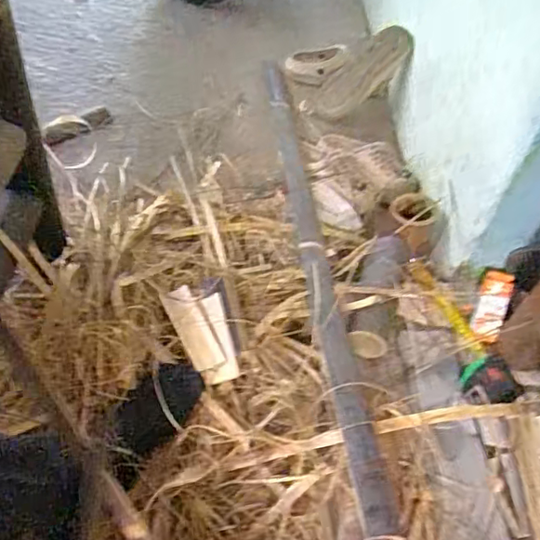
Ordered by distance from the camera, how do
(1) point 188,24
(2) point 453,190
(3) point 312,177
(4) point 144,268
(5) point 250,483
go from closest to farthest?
(5) point 250,483 < (4) point 144,268 < (2) point 453,190 < (3) point 312,177 < (1) point 188,24

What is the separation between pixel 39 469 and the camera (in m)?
0.54

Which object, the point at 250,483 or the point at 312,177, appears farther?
the point at 312,177

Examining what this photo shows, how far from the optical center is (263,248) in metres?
1.02

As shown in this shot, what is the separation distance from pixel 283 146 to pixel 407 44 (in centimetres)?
33.1

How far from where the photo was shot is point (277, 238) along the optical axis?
1017mm

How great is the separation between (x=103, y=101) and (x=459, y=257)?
2.990ft

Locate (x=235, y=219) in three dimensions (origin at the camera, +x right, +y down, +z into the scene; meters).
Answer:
(-0.065, -0.088, 1.044)

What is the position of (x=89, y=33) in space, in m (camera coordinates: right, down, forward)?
(-0.508, -0.653, 1.616)

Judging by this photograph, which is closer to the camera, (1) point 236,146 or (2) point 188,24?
(1) point 236,146

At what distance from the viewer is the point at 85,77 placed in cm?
146.2

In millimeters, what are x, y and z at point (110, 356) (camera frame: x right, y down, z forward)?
(-237, 128, 813)

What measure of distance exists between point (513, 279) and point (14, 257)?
78.4cm

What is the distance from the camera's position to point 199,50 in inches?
64.12

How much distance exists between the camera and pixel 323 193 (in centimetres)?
117.3

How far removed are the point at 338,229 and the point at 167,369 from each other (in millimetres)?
458

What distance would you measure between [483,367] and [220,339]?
41.5 cm

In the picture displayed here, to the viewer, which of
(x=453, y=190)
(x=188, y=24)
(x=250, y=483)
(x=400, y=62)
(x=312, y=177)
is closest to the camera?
(x=250, y=483)

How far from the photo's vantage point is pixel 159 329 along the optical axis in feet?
2.70

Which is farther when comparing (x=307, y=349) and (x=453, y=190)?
(x=453, y=190)

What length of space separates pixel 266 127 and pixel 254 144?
2.37 inches

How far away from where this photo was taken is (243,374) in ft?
2.81

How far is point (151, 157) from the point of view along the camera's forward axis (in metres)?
1.32
